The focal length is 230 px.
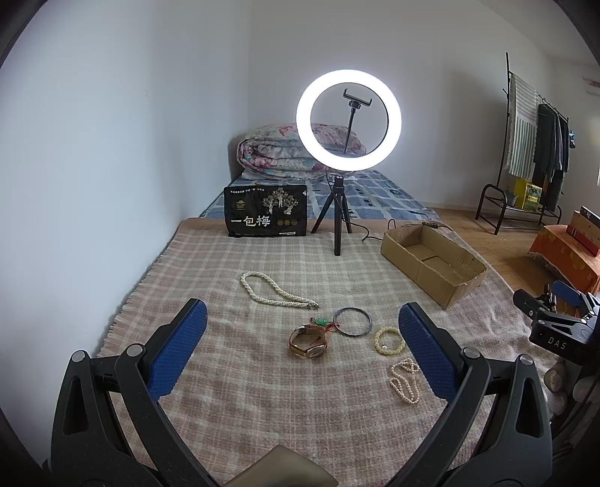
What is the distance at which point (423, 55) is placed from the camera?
49.78 inches

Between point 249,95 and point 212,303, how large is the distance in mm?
1621

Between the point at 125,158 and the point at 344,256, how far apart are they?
0.581 metres

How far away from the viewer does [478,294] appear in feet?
1.403

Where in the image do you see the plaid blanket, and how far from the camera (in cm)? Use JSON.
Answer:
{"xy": [232, 262], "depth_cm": 54.0}

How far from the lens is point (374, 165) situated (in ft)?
1.797

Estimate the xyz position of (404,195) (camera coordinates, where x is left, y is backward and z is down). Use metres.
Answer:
(-0.567, -1.165, -0.227)

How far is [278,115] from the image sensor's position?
5.163ft

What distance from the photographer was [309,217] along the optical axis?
83.7 cm

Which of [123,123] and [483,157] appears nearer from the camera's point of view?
[123,123]

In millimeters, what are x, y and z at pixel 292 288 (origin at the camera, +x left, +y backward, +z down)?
(17, -472, 107)

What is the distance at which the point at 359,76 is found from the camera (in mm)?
424

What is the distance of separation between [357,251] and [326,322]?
268mm

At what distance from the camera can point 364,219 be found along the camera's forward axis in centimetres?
78.6

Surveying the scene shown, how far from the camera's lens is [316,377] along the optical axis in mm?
292

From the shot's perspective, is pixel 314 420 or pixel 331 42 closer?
pixel 314 420

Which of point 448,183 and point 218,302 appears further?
point 448,183

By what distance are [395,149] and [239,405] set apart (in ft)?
6.375
